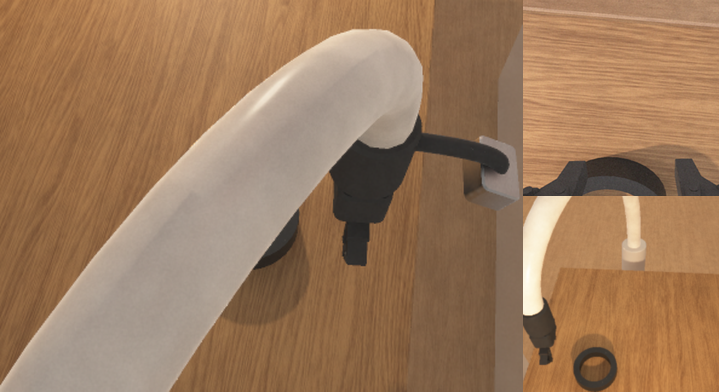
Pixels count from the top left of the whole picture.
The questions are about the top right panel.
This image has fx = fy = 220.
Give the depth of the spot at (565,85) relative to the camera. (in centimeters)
Approx. 18 cm
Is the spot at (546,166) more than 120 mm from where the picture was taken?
Yes
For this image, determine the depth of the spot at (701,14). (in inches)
Approx. 40 in
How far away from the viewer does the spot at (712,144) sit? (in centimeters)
Approx. 19 cm
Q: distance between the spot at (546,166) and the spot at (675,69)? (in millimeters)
Approx. 151 mm
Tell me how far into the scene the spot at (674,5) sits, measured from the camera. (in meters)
Approx. 1.00 m
